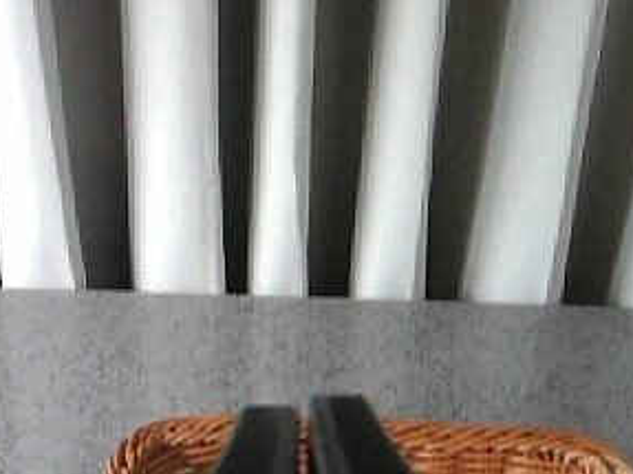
**How far would I have to move to get from pixel (x=426, y=164) to pixel (x=307, y=311) in a straight line, in inches?**
5.0 inches

**the depth at pixel (x=629, y=259), in inches?**
29.6 inches

**please estimate depth for pixel (x=426, y=164)
Give it in inches.**
27.3 inches

**How far is pixel (x=605, y=276) from where the picture was taken, in inches?**
30.3 inches

**does the camera sit more than 20 inches from pixel (x=307, y=311)
Answer yes or no.**
Yes

**Find the real distance, not the image one, between pixel (x=318, y=283) and pixel (x=605, y=276). Give it in inches.**
8.0 inches

**What's the z-distance of pixel (x=318, y=283) from the camera, in inches?**
29.8 inches

